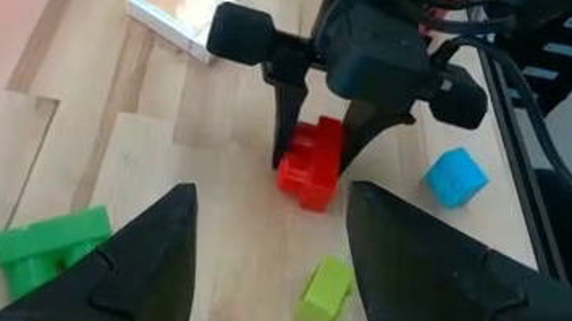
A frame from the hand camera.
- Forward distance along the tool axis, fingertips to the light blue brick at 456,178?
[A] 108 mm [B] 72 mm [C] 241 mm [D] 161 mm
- [C] 241 mm
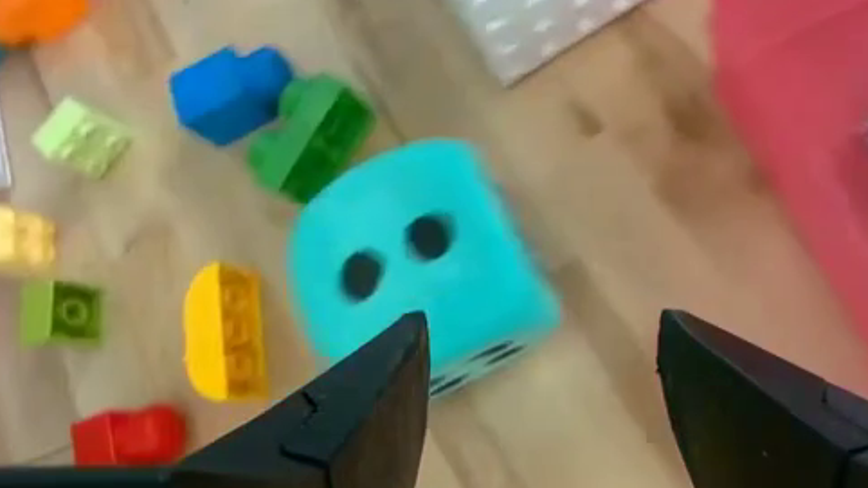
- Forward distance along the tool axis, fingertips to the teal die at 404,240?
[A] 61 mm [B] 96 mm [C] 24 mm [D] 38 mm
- [B] 96 mm
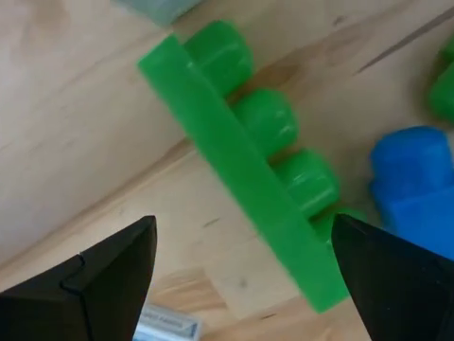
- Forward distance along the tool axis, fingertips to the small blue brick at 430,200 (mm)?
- 6 mm.
